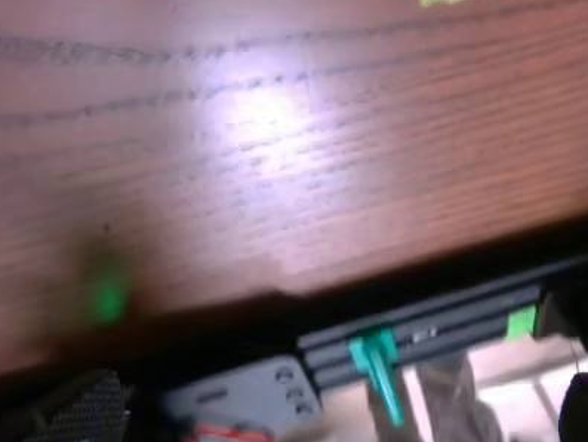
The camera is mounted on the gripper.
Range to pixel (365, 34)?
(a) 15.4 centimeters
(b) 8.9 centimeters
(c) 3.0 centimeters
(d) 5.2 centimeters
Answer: (a) 15.4 centimeters
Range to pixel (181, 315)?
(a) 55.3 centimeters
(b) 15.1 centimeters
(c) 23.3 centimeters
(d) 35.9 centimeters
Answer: (c) 23.3 centimeters
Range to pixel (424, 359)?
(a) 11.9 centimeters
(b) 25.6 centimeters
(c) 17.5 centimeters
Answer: (b) 25.6 centimeters
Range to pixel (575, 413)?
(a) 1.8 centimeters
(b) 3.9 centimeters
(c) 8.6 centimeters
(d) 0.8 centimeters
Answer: (c) 8.6 centimeters
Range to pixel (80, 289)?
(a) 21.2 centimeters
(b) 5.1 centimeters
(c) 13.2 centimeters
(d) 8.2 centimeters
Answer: (a) 21.2 centimeters
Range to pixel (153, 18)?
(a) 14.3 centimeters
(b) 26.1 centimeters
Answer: (a) 14.3 centimeters
